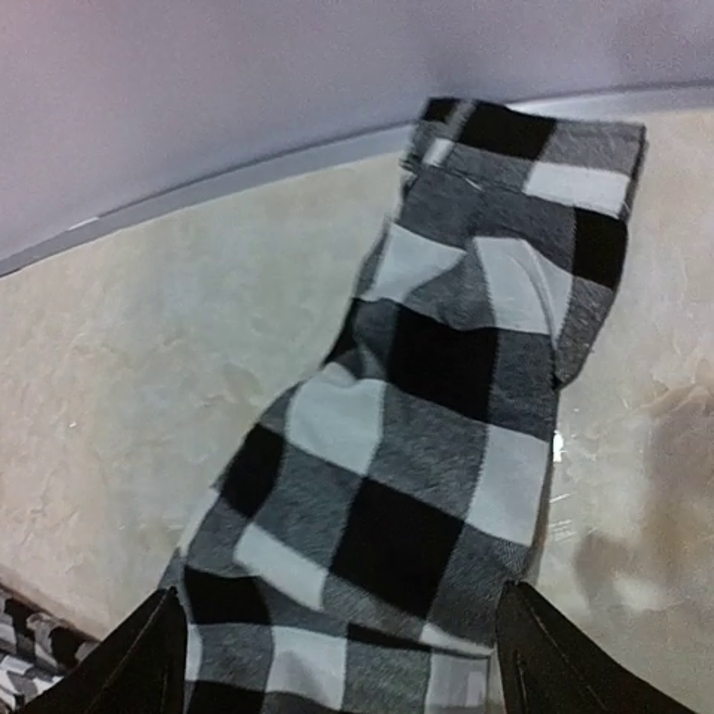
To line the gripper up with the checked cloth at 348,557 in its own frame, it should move 3 millimetres to the right and 42 millimetres down.
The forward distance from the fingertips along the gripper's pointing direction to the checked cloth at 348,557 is 56 millimetres.
